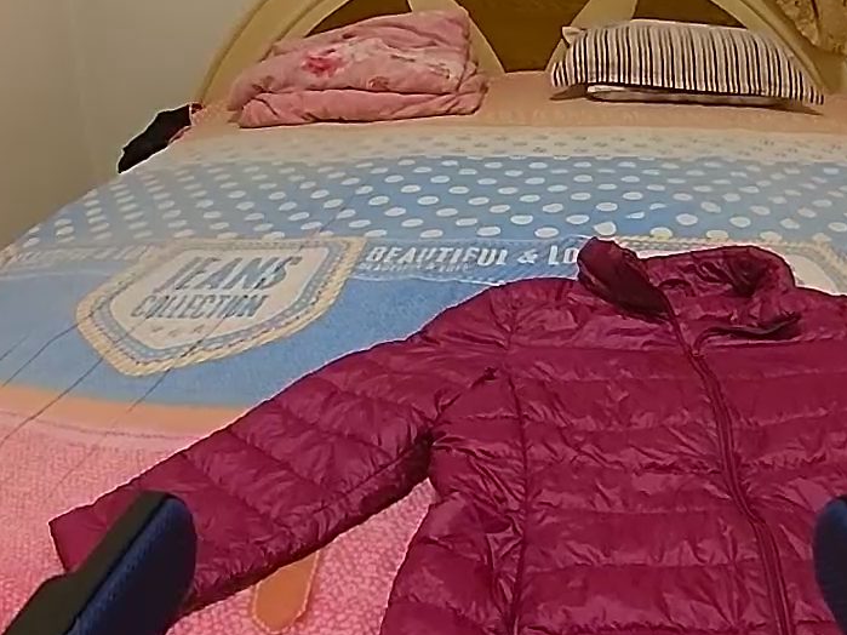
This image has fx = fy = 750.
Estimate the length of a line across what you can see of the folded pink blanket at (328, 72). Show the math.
Real span ~ 57.0 cm
Edges: (236, 81), (477, 60)
Apparent span = sqrt((477 - 236)**2 + (81 - 60)**2) = 242 px
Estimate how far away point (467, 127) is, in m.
1.463
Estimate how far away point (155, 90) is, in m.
2.120
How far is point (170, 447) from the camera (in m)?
0.559
